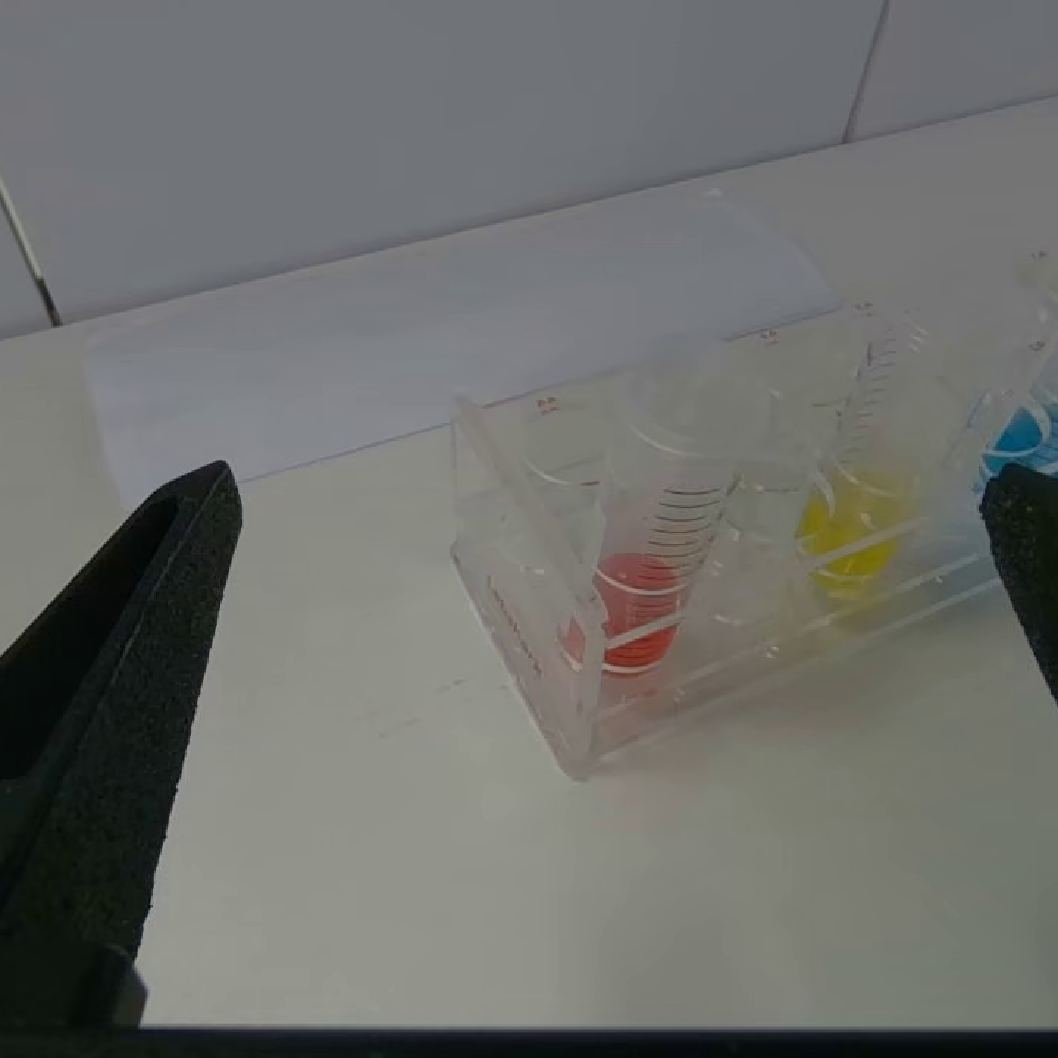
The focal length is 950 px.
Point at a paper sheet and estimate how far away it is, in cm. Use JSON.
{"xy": [304, 365], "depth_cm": 36.6}
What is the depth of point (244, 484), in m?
0.332
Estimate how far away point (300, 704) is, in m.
0.279
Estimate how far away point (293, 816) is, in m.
0.258
